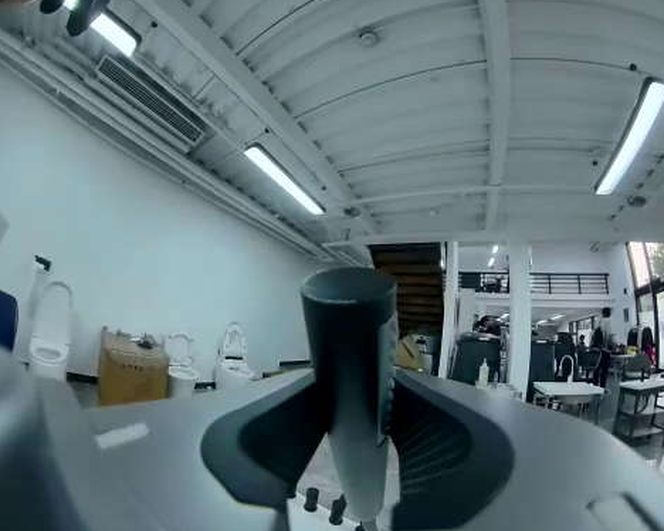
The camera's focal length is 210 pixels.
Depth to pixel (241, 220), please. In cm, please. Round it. 325
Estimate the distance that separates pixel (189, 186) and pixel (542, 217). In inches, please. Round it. 183
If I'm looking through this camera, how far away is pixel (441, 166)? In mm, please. 1899
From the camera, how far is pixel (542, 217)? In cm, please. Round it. 204
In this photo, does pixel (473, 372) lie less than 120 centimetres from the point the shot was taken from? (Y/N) N.
